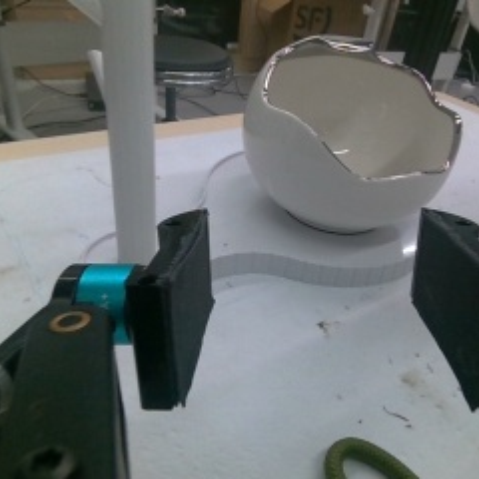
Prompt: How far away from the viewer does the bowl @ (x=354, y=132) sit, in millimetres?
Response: 330mm

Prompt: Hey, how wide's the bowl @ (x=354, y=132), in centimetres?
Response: 12.4cm

